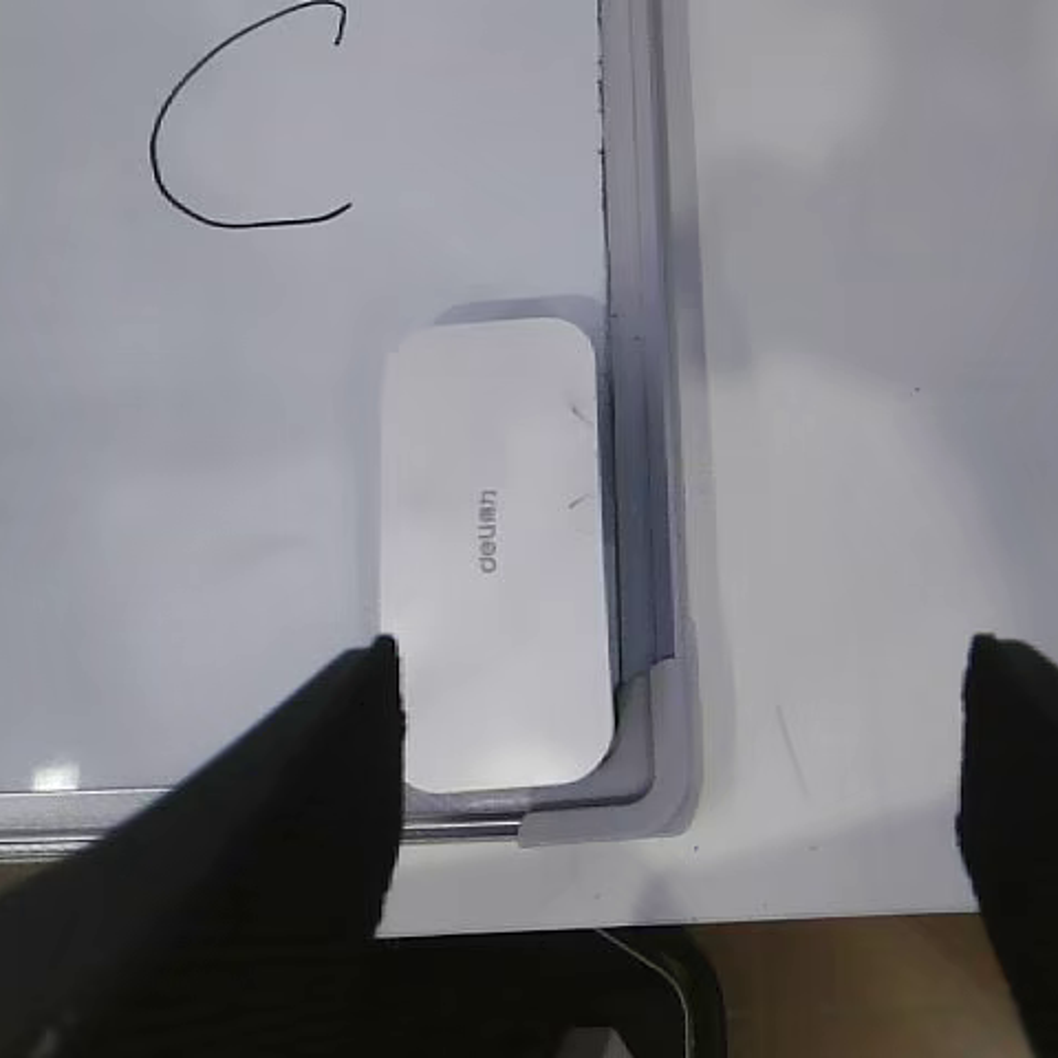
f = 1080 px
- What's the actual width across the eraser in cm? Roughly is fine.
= 6
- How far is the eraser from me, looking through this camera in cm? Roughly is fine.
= 30
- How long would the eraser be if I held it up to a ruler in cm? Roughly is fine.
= 13
